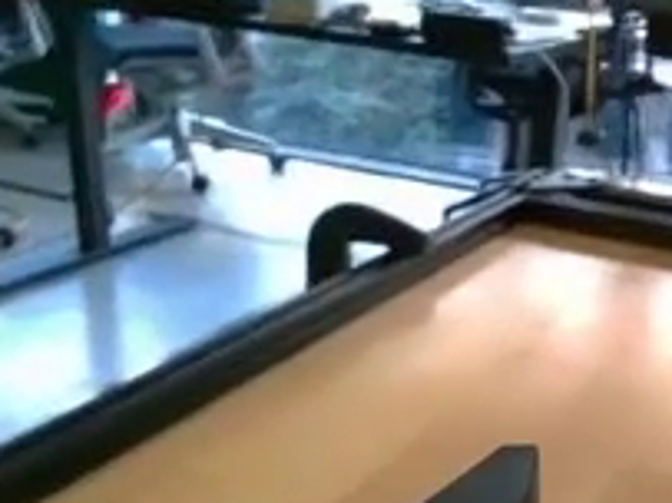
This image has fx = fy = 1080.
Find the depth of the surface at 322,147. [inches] Maybe 154.7 in.
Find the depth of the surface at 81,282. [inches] Maybe 131.4 in.
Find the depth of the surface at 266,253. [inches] Maybe 138.7 in.
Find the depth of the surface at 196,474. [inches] Maybe 18.7 in.
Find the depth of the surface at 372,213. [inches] Maybe 27.9 in.
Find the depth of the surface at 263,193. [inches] Maybe 155.2 in.
